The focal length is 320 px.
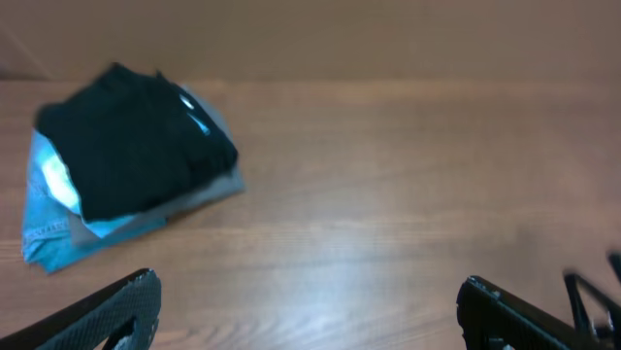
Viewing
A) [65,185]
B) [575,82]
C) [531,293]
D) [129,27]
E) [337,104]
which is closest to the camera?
[65,185]

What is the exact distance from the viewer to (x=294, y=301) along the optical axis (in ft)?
1.686

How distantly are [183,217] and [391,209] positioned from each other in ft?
1.277

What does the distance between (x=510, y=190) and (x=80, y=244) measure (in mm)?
814

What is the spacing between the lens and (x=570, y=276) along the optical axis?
0.384 metres

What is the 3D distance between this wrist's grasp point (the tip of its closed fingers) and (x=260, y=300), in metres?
0.454

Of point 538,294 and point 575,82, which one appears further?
point 575,82

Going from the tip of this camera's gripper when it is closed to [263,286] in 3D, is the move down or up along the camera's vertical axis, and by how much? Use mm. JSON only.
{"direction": "down", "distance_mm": 149}

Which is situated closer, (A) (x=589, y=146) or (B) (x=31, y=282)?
(B) (x=31, y=282)

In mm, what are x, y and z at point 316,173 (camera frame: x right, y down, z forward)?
(11, -5, 640)

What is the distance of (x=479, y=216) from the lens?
2.050 ft

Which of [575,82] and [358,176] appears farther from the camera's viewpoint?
[575,82]

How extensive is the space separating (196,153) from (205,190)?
77 millimetres

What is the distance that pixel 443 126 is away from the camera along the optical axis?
2.411 ft

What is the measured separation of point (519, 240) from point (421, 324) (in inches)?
10.59

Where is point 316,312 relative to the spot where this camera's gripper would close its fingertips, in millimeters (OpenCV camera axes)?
(9, 187, 414)

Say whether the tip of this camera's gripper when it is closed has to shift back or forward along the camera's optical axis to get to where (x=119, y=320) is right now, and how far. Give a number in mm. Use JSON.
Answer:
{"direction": "back", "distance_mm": 19}

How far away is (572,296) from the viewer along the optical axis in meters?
0.382

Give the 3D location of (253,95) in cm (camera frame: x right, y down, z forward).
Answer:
(-13.4, -18.5, 72.8)

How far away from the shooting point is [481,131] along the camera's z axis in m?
0.739

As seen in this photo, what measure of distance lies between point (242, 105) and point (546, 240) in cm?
68.7

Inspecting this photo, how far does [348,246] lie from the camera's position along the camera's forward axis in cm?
56.9

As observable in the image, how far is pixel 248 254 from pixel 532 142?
2.274 ft

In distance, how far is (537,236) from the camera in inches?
24.19

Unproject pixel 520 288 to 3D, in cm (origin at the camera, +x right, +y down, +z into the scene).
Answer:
(37.5, 20.1, 56.0)

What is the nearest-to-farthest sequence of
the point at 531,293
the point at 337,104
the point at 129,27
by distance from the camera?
the point at 531,293, the point at 129,27, the point at 337,104

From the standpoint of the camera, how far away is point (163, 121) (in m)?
0.487
